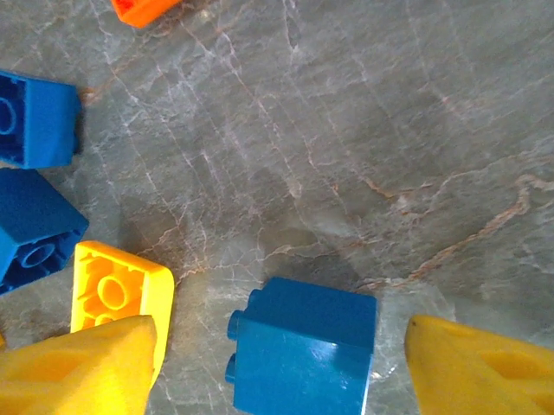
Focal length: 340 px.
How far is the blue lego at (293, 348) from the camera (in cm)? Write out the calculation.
Actual size ≈ 3.9 cm
Edge pixels: (237, 343), (371, 357)
Size in pixels = √((371 - 237)² + (357 - 343)²) = 135 px
Distance from the camera = focal length · actual size / size in pixels = 340 · 3.9 / 135 = 9.8 cm
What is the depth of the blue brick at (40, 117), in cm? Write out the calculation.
Actual size ≈ 3.1 cm
Edge pixels: (40, 79), (40, 167)
Size in pixels = 167 - 79 = 88 px
Distance from the camera = focal length · actual size / size in pixels = 340 · 3.1 / 88 = 12.0 cm
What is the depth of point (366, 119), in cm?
10.6
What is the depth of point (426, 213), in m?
0.106
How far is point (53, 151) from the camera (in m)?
0.127
